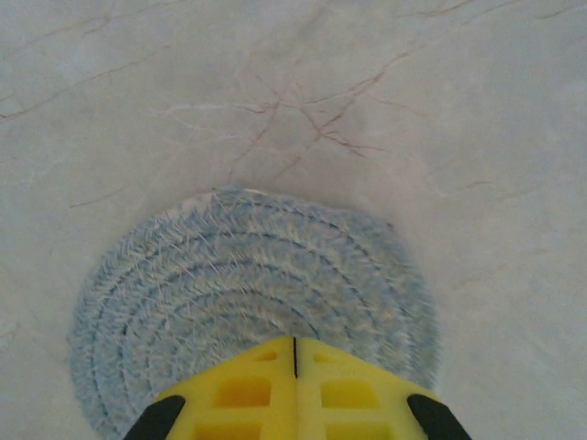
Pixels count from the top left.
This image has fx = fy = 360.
**how far away is point 203,305 from the blue woven coaster at 248,275
(A) 3.1 centimetres
(B) 1.6 centimetres**
(B) 1.6 centimetres

**how far away is point 285,352 from point 459,319
(A) 1.8 centimetres
(B) 5.5 centimetres
(C) 3.2 centimetres
(D) 1.1 centimetres**
(B) 5.5 centimetres

**how far away is point 209,379 from point 430,317
(A) 6.5 centimetres
(B) 12.7 centimetres**
(A) 6.5 centimetres

**how far away is point 385,184 from point 22,106
(A) 9.8 centimetres
(B) 5.1 centimetres
(C) 19.1 centimetres**
(A) 9.8 centimetres

**Is the blue woven coaster at 248,275 less than 20 centimetres out from the lens?
(A) No
(B) Yes**
(B) Yes

